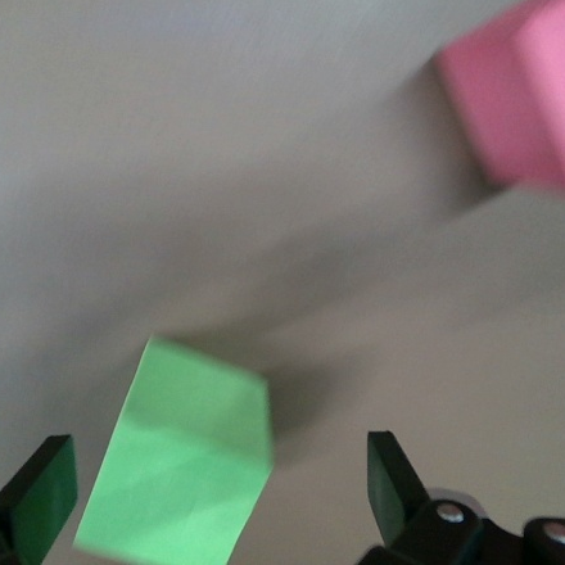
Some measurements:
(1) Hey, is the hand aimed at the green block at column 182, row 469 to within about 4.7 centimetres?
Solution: yes
